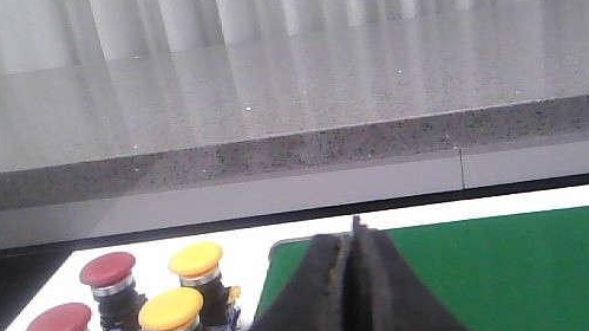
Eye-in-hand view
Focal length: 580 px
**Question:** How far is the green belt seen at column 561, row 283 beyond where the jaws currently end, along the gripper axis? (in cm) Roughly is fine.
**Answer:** 18 centimetres.

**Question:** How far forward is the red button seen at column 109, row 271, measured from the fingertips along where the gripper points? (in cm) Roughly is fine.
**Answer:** The red button seen at column 109, row 271: 26 centimetres.

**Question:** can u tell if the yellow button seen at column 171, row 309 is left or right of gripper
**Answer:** My answer: left.

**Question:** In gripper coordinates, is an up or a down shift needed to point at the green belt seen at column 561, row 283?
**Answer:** In the end effector's frame, the vertical direction toward the green belt seen at column 561, row 283 is down.

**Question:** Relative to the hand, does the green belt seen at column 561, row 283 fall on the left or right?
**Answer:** Right, as far as I can tell.

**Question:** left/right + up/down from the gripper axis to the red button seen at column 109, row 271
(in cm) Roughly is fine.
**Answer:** Aligning the claw with the red button seen at column 109, row 271 in the gripper's own frame takes 16 centimetres to the left and 16 centimetres down.

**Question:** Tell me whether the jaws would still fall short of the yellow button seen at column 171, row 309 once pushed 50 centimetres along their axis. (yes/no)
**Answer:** no

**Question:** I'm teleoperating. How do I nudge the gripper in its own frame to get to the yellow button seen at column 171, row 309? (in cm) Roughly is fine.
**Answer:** You'd move 10 centimetres to the left, 15 centimetres down and 20 centimetres forward.

